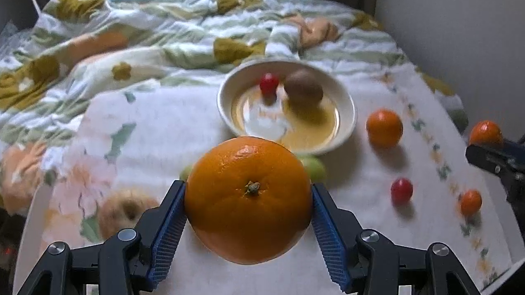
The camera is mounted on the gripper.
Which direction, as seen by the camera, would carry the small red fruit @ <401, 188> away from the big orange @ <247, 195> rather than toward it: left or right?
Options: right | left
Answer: right
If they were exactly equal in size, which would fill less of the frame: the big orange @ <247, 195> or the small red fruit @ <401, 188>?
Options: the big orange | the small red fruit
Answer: the small red fruit
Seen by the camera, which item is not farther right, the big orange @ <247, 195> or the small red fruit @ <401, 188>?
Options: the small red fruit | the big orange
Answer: the big orange
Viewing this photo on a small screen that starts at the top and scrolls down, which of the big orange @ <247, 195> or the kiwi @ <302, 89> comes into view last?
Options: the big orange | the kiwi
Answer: the big orange
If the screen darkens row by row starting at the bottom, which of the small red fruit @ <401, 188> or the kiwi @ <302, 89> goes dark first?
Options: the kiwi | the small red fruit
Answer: the small red fruit
